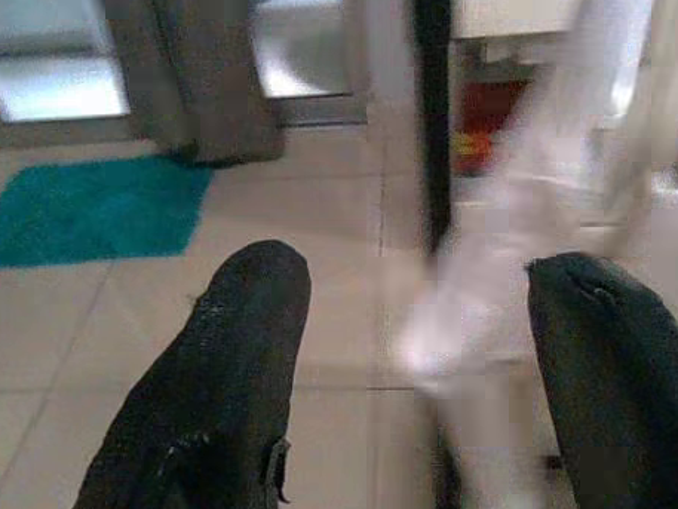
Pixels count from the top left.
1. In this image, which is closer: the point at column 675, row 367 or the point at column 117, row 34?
The point at column 675, row 367
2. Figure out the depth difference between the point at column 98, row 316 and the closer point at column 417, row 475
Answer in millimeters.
255 mm
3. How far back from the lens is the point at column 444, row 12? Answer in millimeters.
317 mm
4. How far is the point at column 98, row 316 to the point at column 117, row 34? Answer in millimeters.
502 mm
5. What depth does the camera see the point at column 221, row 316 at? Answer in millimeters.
75 mm
